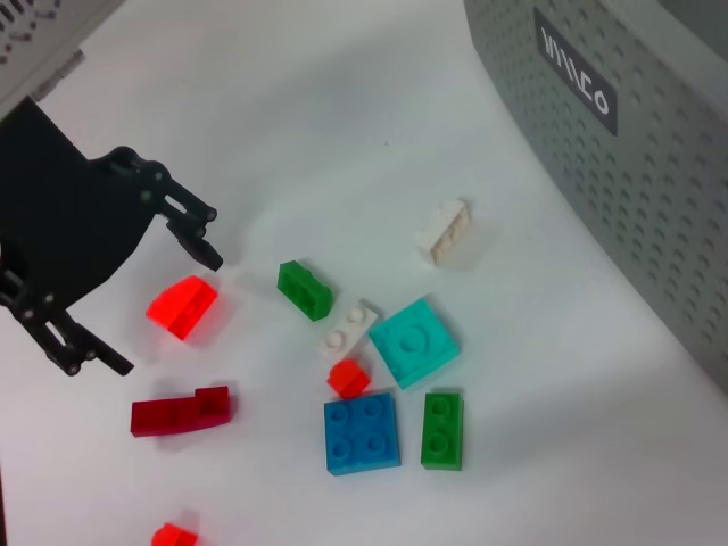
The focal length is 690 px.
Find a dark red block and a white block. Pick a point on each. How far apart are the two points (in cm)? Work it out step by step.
Dark red block: pixel (173, 415), depth ≈ 33.2 cm
White block: pixel (438, 238), depth ≈ 33.4 cm
Offset across the image ≈ 15.3 cm
Depth offset = 33.4 − 33.2 = 0.2 cm
Total distance = √(offset across the image² + depth offset²) = √(15.3² + 0.2²) = 15.3 cm
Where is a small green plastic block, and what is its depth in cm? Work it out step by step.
Position in the image: (309, 295)
Edge pixels: (280, 266), (329, 312)
Span in the image = √((329 − 280)² + (312 − 266)²) = 67 px
Real span ≈ 3.5 cm
Depth = focal length × real span / span in the image = 690 × 3.5 / 67 = 36.0 cm
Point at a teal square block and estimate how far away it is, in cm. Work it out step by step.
Position in the image: (413, 341)
Edge pixels: (395, 314), (432, 372)
Span in the image = √((432 − 395)² + (372 − 314)²) = 69 px
Real span ≈ 3.3 cm
Depth = focal length × real span / span in the image = 690 × 3.3 / 69 = 33.0 cm
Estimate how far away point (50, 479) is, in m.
0.348
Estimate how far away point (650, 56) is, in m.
0.194
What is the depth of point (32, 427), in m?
0.367
